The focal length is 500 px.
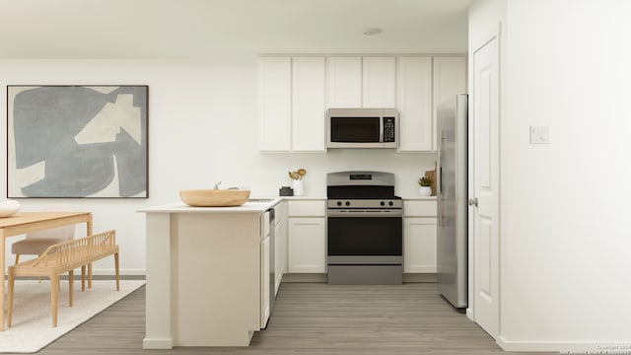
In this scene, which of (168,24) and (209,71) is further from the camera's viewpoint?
(209,71)

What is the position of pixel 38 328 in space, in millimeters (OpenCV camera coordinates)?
(-1911, 1046, 3426)

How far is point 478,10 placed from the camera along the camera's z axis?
363 centimetres

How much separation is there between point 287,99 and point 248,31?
963 mm

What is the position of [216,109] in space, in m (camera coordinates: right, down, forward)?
(-1.13, -0.77, 5.63)

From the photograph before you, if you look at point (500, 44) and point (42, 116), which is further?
point (42, 116)

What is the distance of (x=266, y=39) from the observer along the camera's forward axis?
4.81 metres

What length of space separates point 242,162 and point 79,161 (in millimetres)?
1803

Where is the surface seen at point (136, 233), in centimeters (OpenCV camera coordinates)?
(-203, 63, 561)

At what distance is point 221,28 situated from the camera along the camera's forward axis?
4438 millimetres

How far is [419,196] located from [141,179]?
3.08 meters

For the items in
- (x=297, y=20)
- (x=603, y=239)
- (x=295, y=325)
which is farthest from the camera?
(x=297, y=20)

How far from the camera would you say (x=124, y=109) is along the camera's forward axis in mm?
5555

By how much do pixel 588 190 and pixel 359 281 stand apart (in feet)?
8.30

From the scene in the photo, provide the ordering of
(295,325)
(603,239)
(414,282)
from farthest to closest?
1. (414,282)
2. (295,325)
3. (603,239)

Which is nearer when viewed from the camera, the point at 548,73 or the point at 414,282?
the point at 548,73

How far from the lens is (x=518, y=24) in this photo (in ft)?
9.89

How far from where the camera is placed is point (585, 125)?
3.02m

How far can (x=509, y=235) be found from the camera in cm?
302

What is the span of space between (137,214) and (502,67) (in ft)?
13.7

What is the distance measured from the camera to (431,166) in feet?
18.3

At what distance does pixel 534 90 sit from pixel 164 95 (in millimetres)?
4022

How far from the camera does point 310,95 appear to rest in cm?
530
